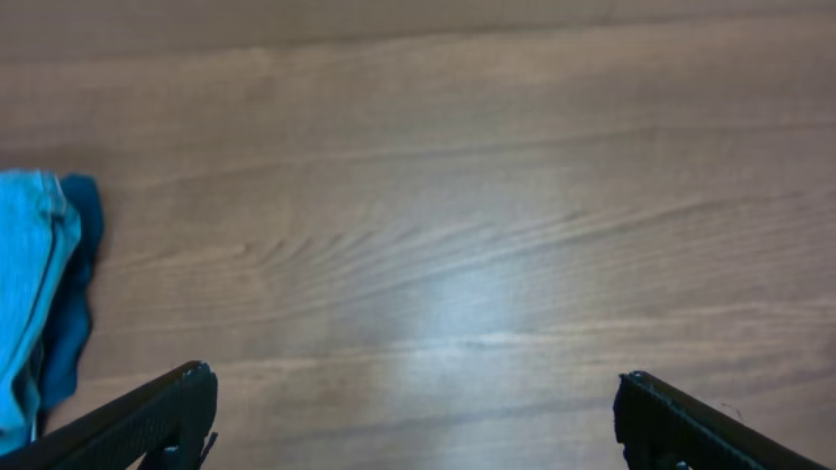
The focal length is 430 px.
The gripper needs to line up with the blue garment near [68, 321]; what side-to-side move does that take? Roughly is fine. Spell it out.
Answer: Left by thirty-three centimetres
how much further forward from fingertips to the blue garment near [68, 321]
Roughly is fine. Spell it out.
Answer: Twenty-five centimetres
